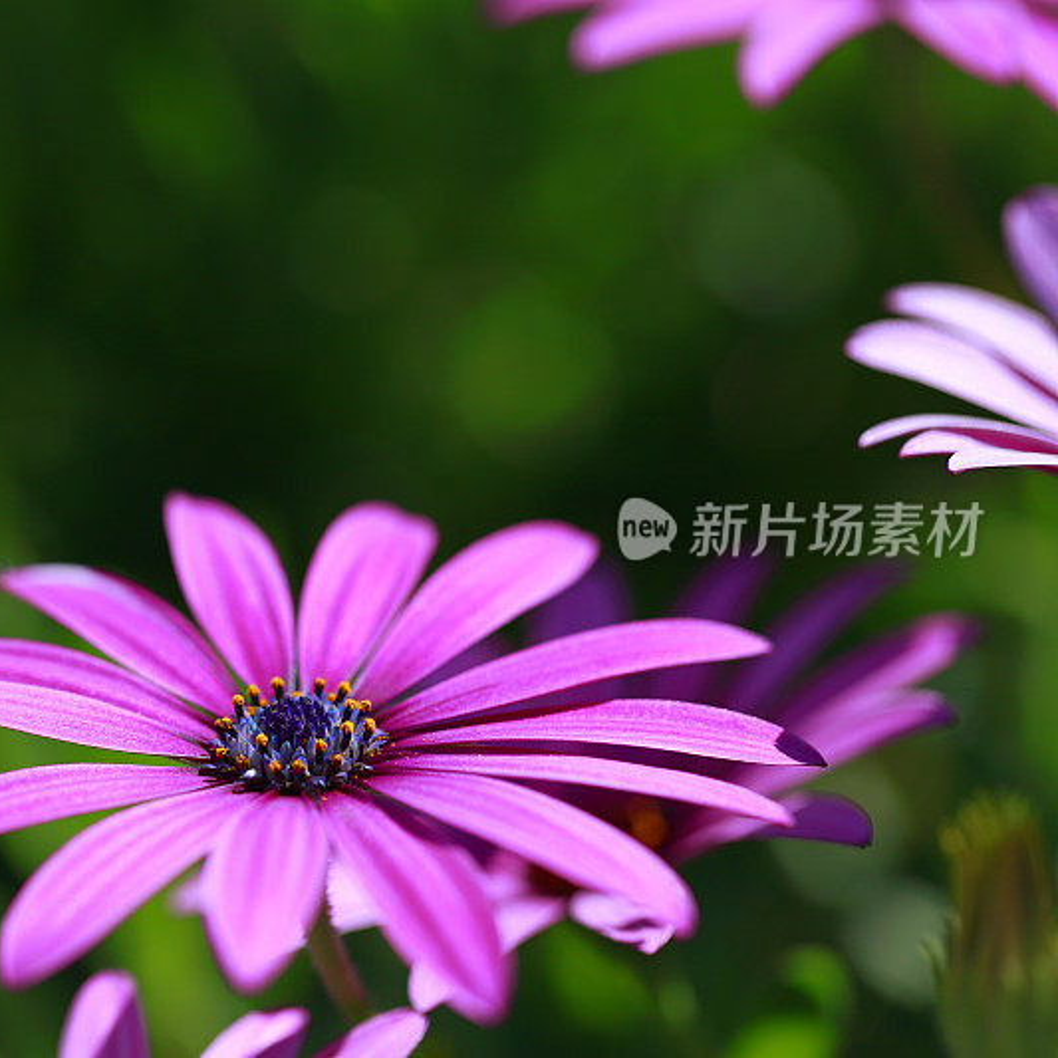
Which is the more distant of point column 392, row 876 and the purple daisy flower at column 314, row 741? Reply in plain English. -> The purple daisy flower at column 314, row 741 is more distant.
The magenta striped petal at column 6, row 709 is how far from the camera? Reply in plain English. -> About 15.1 centimeters from the camera.
Depth estimate for the flower disc florets, please. Reply in plain English. -> 16.7 centimeters from the camera.
Is it point column 388, row 878 or point column 179, row 630 that's closer to the camera? Reply in plain English. -> Point column 388, row 878 is in front.
If I'm looking through this camera, how far away is the green stem at column 338, row 971? Reply in plain English. -> Looks like 15.7 centimeters.
